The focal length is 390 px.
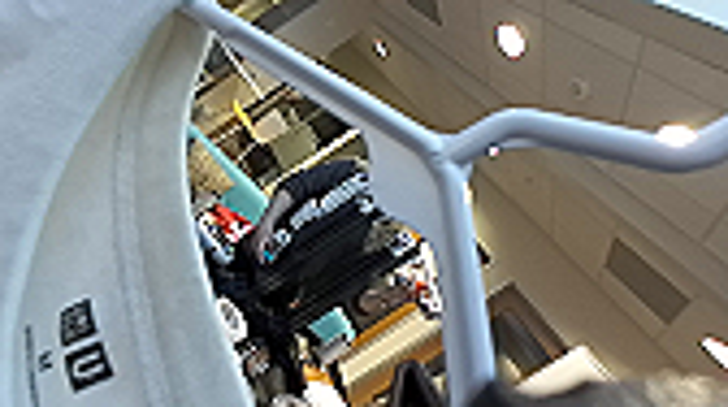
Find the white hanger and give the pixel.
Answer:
(457, 218)

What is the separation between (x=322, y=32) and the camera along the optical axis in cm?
365.5
